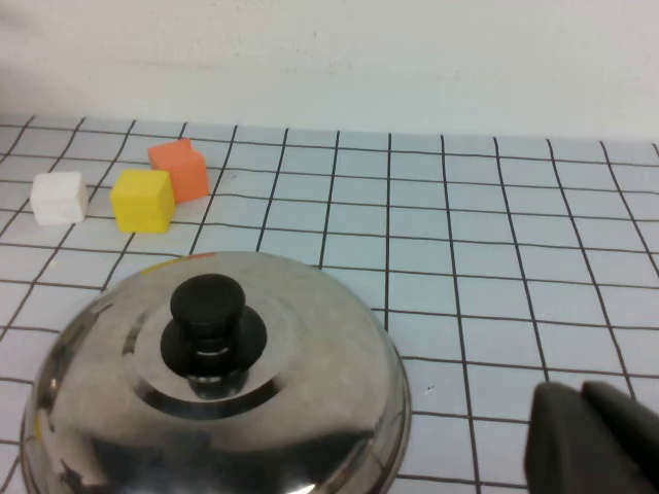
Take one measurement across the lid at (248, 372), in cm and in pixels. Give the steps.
Physical size ≈ 20.6 cm
Opposite edges: (40, 372), (403, 373)
Size in pixels = √((403 - 40)² + (373 - 372)²) = 363 px
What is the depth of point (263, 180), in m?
0.54
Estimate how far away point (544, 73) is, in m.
0.56
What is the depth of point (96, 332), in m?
0.37
